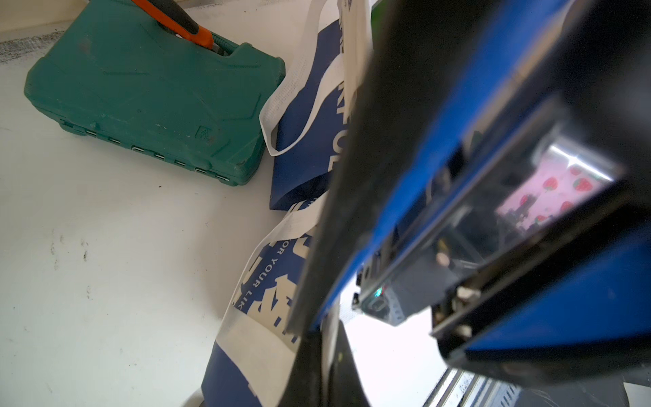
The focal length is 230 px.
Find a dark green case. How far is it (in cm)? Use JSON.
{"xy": [132, 86], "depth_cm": 26.4}
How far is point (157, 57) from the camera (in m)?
0.282
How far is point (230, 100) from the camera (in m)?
0.299
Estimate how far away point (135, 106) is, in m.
0.261
